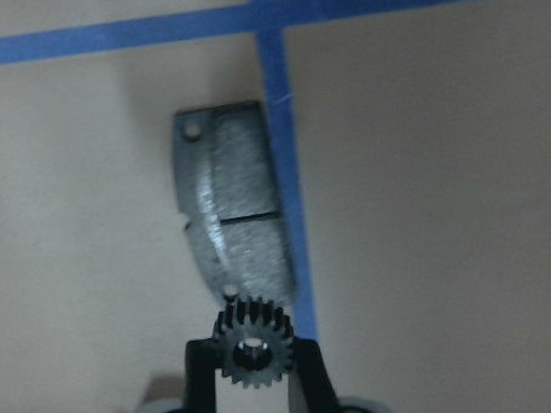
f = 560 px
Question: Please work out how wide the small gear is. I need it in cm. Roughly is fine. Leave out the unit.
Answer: 2

